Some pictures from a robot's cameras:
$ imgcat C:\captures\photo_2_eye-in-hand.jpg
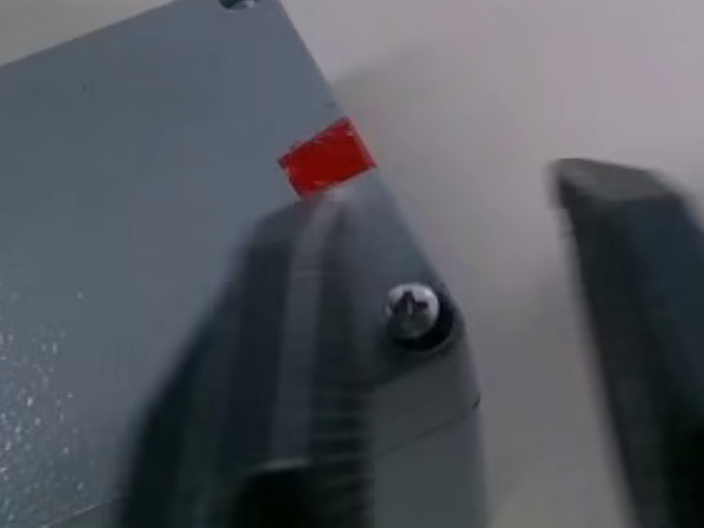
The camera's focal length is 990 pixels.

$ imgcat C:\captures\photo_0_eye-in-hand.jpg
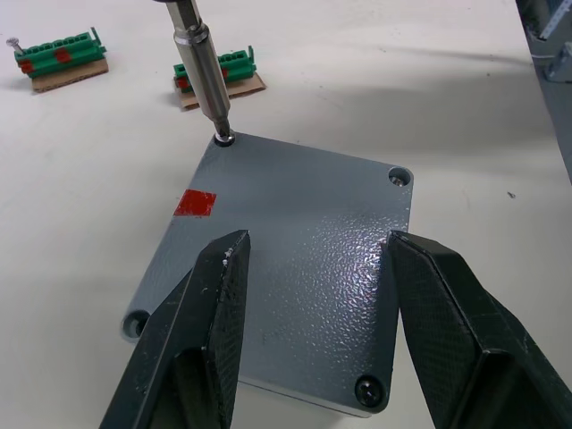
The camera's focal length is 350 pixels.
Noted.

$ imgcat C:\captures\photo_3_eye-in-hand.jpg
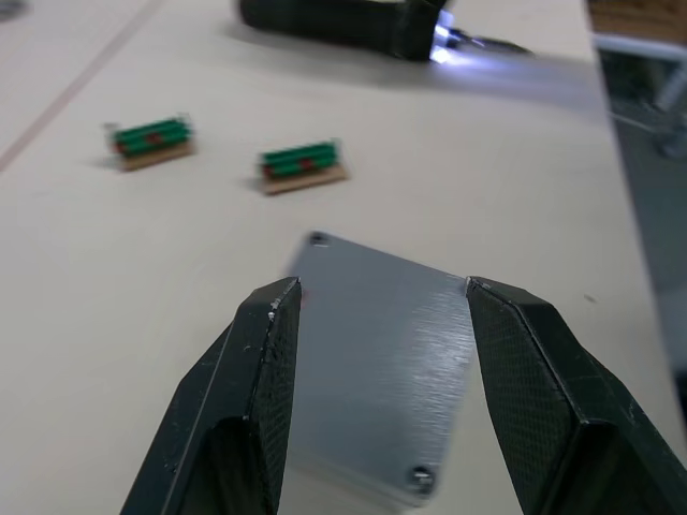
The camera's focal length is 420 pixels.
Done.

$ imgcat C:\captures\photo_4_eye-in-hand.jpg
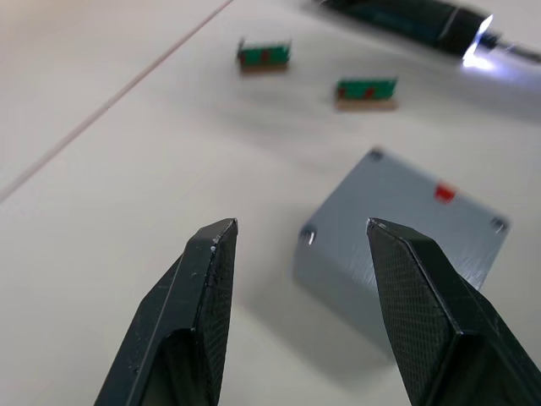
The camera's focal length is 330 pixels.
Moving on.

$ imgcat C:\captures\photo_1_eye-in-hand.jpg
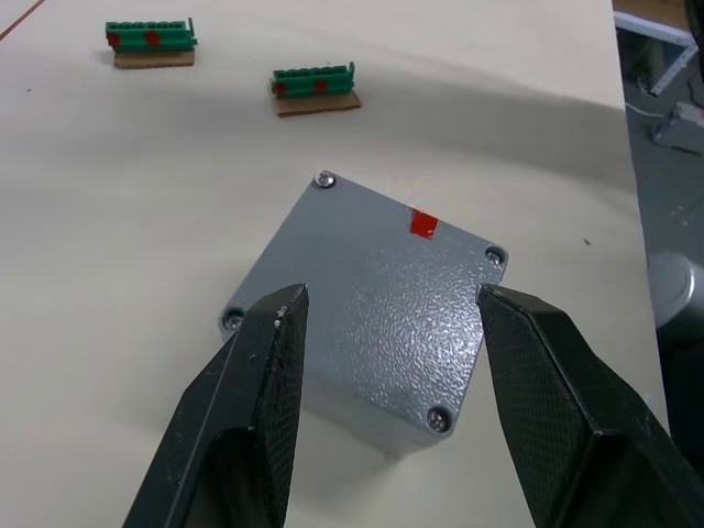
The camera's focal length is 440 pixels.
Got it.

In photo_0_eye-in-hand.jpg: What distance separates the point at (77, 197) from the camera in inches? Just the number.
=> 6.9
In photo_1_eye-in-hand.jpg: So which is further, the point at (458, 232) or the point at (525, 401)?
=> point at (458, 232)
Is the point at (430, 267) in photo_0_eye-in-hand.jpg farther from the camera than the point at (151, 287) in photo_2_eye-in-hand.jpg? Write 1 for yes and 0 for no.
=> 0
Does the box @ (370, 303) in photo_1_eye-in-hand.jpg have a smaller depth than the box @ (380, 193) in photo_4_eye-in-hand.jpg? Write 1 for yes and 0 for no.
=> 1
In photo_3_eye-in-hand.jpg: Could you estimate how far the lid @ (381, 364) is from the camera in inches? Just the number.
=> 5.4
